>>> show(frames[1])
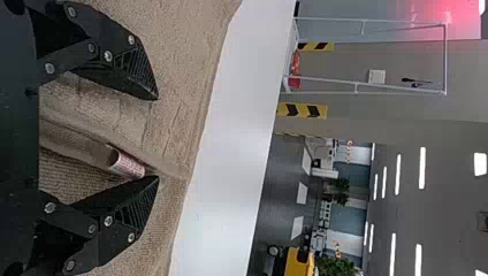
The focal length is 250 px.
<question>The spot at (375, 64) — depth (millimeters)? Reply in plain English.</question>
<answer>The scene depth at the spot at (375, 64) is 2090 mm.</answer>
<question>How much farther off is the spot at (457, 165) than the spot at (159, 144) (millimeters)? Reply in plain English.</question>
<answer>The depth gap between the spot at (159, 144) and the farther spot at (457, 165) is 3753 mm.</answer>
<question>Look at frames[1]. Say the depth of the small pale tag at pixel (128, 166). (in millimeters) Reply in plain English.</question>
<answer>The estimated depth of the small pale tag at pixel (128, 166) from the camera is 176 mm.</answer>
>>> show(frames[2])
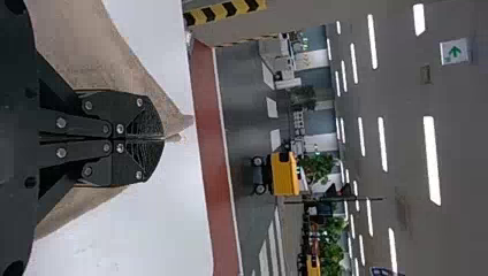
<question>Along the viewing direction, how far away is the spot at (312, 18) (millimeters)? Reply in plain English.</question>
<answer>Along the camera's viewing axis, the spot at (312, 18) is 2397 mm out.</answer>
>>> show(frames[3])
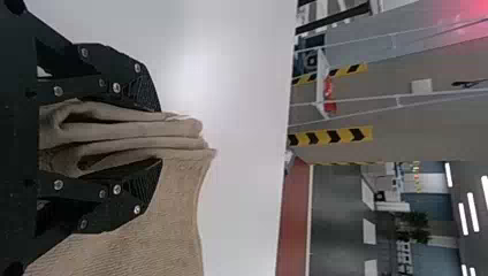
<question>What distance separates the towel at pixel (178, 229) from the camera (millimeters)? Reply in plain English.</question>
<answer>Along the camera's viewing axis, the towel at pixel (178, 229) is 281 mm out.</answer>
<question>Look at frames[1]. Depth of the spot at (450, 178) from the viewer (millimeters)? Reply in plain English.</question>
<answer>The range from the camera to the spot at (450, 178) is 4164 mm.</answer>
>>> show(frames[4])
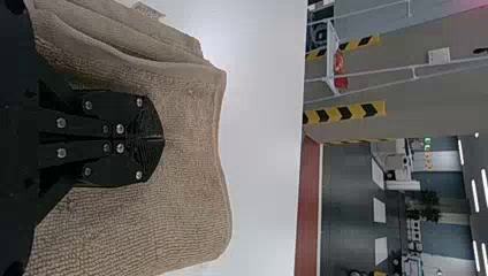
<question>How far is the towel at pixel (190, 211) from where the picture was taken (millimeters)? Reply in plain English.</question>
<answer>The towel at pixel (190, 211) is at a depth of 238 mm.</answer>
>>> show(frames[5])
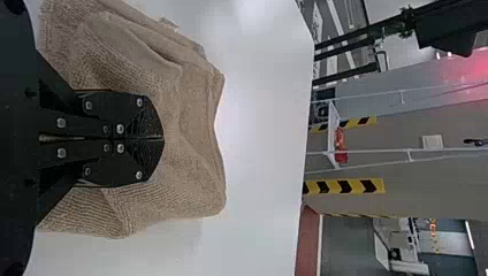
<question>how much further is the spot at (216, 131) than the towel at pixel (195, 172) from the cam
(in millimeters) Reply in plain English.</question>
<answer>The spot at (216, 131) is more remote from the camera than the towel at pixel (195, 172) by 84 mm.</answer>
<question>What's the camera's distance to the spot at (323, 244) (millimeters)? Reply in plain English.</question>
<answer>The image puts the spot at (323, 244) at a depth of 3128 mm.</answer>
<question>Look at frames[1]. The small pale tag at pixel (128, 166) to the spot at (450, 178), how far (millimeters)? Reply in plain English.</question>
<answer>The distance of the small pale tag at pixel (128, 166) from the spot at (450, 178) is about 5348 mm.</answer>
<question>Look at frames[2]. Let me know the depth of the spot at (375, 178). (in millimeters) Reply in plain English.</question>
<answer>By my estimate, the spot at (375, 178) is 7087 mm from the camera.</answer>
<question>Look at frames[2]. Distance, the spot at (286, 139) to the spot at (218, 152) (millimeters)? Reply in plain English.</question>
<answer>Between the spot at (286, 139) and the spot at (218, 152), the distance is 6822 mm.</answer>
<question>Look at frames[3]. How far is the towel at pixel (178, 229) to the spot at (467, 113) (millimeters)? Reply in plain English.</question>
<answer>As the crow flies, the towel at pixel (178, 229) to the spot at (467, 113) is 2113 mm.</answer>
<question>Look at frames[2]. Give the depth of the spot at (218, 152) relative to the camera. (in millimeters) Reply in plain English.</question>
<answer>The scene depth at the spot at (218, 152) is 3193 mm.</answer>
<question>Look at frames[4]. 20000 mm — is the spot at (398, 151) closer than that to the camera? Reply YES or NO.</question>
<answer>YES</answer>
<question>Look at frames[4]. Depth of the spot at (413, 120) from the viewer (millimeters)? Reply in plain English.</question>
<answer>The spot at (413, 120) appears at a camera distance of 2008 mm.</answer>
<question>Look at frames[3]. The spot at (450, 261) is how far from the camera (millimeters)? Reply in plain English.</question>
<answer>The range from the camera to the spot at (450, 261) is 10929 mm.</answer>
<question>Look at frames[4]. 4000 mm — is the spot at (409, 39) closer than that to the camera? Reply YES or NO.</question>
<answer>YES</answer>
